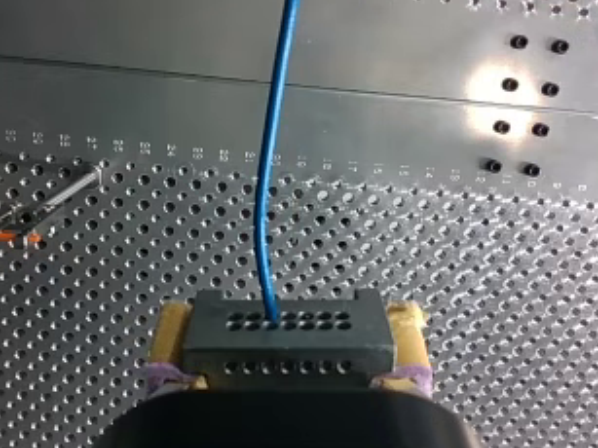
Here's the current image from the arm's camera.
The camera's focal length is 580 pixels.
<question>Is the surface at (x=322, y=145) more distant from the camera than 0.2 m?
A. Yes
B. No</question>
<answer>A</answer>
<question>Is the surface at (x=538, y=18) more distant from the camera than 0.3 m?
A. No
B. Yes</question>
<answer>B</answer>
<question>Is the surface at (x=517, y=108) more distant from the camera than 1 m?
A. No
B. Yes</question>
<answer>A</answer>
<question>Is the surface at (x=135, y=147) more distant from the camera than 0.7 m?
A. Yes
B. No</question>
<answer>B</answer>
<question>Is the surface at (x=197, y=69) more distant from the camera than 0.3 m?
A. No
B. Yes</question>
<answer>B</answer>
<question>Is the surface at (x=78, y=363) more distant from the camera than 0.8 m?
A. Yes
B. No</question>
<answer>B</answer>
